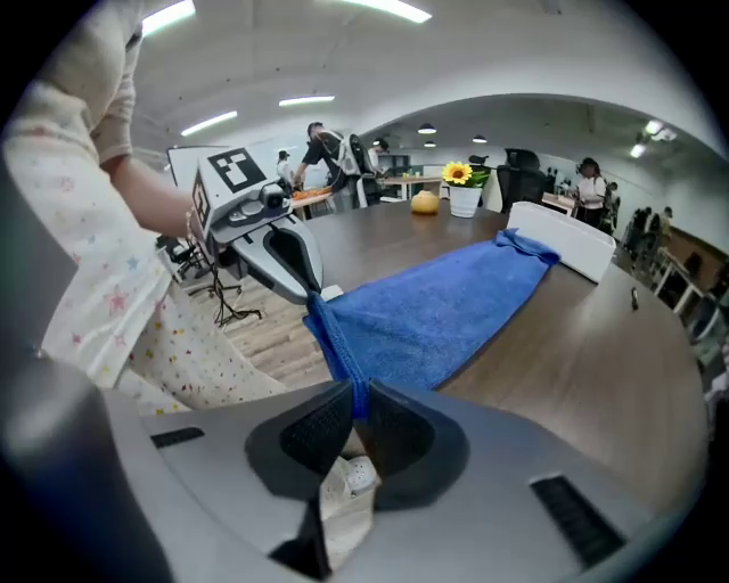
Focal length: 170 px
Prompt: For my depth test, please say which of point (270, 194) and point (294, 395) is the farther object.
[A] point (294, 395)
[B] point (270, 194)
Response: [B] point (270, 194)

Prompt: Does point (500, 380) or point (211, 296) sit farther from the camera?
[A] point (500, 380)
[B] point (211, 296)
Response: [B] point (211, 296)

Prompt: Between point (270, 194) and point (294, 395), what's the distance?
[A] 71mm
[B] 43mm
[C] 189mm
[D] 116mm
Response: [C] 189mm

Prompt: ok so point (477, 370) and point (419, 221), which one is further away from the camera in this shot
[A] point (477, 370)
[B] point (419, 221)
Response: [B] point (419, 221)

